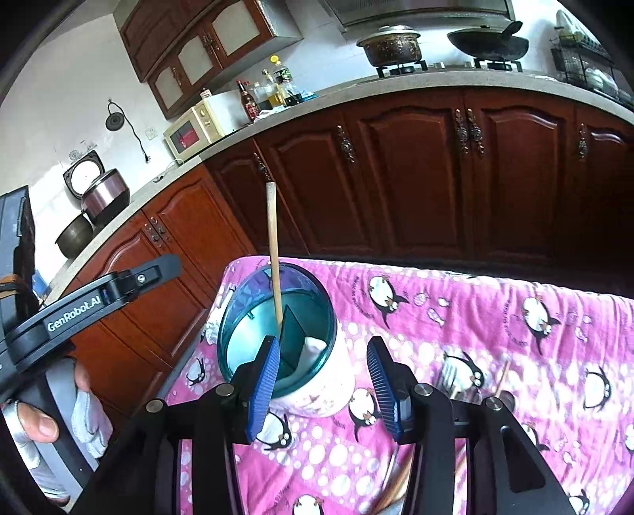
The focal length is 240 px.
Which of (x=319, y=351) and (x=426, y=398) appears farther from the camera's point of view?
(x=319, y=351)

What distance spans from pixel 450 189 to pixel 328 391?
793mm

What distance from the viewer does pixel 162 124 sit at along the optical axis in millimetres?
1226

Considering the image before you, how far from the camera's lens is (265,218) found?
1.231 metres

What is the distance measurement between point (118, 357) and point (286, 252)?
106.1 cm

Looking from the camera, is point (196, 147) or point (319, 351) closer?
point (319, 351)

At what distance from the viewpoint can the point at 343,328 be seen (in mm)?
317

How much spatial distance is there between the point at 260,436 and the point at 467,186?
87.4 centimetres

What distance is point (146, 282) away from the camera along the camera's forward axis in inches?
5.02

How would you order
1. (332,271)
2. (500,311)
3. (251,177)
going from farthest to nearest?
(251,177)
(332,271)
(500,311)

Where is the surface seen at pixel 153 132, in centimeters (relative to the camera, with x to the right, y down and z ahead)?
(-116.7, -104.9, 118.8)

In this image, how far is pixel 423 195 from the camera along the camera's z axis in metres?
0.783

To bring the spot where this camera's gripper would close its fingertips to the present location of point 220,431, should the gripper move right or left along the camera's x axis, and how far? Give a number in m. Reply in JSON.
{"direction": "left", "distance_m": 0.031}

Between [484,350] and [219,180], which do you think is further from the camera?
[219,180]

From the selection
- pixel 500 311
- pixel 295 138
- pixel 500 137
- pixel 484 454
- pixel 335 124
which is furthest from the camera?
pixel 295 138

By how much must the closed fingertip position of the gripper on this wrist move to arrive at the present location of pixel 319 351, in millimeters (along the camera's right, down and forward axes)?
(-1, 13, 38)

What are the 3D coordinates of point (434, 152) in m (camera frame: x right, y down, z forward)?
(0.372, -0.416, 0.644)

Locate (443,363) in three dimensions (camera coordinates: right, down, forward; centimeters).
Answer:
(13.9, 9.2, 23.9)

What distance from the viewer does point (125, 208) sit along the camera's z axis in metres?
0.777

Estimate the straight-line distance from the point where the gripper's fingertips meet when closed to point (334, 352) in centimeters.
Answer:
6.5

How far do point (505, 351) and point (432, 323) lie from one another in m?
0.096

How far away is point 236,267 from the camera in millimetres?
475

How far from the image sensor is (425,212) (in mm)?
831

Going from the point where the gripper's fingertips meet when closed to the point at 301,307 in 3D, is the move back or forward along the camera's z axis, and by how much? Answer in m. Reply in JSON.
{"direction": "forward", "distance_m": 0.124}

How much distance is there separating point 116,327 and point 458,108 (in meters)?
1.516

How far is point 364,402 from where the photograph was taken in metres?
0.248

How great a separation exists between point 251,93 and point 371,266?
1261mm
